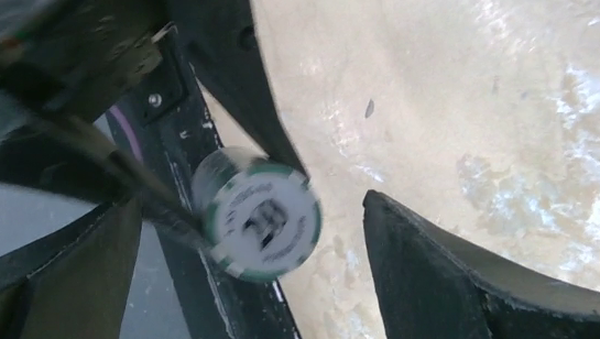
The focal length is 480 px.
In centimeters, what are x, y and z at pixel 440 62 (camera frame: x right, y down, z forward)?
(10.2, -7.9, 35.7)

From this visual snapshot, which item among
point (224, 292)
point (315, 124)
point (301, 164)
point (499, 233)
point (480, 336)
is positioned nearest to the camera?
point (480, 336)

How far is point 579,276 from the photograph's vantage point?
1.041 ft

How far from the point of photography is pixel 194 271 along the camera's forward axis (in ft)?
1.501

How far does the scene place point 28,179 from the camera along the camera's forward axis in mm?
125

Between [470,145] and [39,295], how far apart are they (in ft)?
1.044

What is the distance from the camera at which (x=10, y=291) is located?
0.230ft

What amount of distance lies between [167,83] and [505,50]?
0.304 m

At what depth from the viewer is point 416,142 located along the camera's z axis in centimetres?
36.6

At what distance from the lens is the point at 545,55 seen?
32.6 centimetres

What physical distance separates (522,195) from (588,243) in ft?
0.150

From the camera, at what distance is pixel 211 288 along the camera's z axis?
1.468ft

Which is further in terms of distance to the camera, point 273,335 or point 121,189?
point 273,335

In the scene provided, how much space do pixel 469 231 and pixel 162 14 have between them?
0.891 feet

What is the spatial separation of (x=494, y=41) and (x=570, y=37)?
4.5cm

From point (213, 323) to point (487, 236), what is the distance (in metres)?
0.252

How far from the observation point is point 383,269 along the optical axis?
131 millimetres

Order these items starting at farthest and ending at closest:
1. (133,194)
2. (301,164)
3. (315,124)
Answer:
(315,124) > (301,164) > (133,194)

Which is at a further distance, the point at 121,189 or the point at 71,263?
the point at 121,189

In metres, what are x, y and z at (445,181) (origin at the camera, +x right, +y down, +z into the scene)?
(0.103, 0.008, 0.356)

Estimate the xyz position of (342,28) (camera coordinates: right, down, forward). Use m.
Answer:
(0.035, -0.117, 0.394)

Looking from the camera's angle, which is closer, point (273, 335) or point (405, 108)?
point (405, 108)

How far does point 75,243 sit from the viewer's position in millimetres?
94
